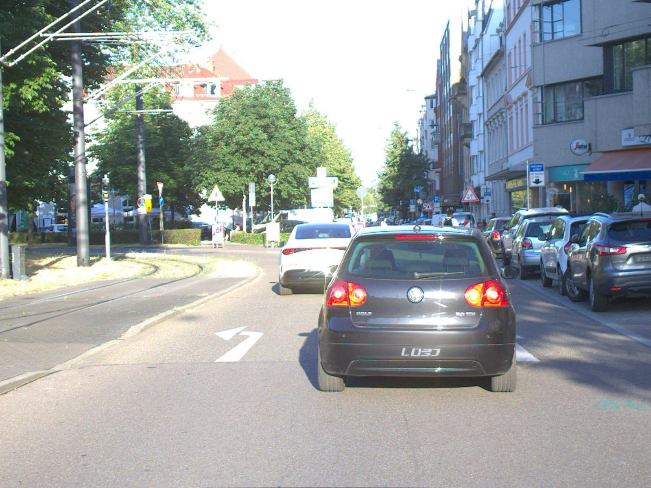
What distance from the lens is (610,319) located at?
70.3ft

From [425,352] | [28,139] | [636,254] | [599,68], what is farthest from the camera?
[599,68]

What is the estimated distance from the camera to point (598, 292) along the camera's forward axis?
74.9 ft

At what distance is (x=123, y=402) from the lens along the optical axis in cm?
1198

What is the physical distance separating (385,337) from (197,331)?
8464 millimetres

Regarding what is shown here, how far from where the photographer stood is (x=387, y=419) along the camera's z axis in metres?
10.8

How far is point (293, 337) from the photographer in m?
18.3

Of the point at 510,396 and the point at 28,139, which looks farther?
the point at 28,139

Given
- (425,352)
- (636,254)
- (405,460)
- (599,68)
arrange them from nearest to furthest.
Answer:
1. (405,460)
2. (425,352)
3. (636,254)
4. (599,68)

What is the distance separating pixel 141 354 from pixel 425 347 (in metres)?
5.81

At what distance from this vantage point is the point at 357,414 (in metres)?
11.2

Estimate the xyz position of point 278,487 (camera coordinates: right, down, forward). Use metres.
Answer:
(-0.27, 1.41, 8.14)

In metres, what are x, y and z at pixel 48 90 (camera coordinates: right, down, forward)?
(-7.49, -4.13, 37.61)

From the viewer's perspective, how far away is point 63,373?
14298 millimetres

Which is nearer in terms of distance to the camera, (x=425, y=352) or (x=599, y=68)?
(x=425, y=352)

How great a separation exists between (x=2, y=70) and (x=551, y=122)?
36.5 metres

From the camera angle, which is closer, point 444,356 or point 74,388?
point 444,356

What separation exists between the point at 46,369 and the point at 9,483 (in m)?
6.67

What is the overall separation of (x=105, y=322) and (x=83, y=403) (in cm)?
855

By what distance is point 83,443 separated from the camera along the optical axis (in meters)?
9.79

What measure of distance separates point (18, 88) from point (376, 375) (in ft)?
87.4

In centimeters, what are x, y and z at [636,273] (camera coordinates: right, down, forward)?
(489, 47, 2194)

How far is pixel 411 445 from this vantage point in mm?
9683
